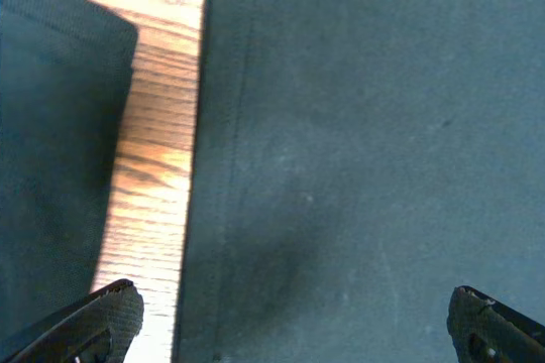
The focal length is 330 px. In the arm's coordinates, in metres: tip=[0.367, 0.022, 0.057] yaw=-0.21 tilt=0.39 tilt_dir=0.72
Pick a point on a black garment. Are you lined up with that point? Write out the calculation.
Black garment: at (66, 48)
Spot straight below the gripper: (260, 232)
Gap right in the image ≈ -0.076 m
Gap up in the image ≈ 0.079 m
Image right, in the arm's axes = (cos(yaw), sin(yaw)) = (cos(-0.21), sin(-0.21)) = (0.978, -0.208)
Image up, in the arm's axes = (-sin(yaw), cos(yaw)) = (0.208, 0.978)
Move = gap right × image right + gap up × image up = -0.076 × (0.978, -0.208) + 0.079 × (0.208, 0.978) = (-0.058, 0.093) m
New position = tip + move = (0.367, 0.022) + (-0.058, 0.093) = (0.309, 0.115) m
Distance to move = √((-0.058)² + 0.093²) = 0.110 m
Lined up (within 0.02 m)? 0.110 ≥ 0.02, so no
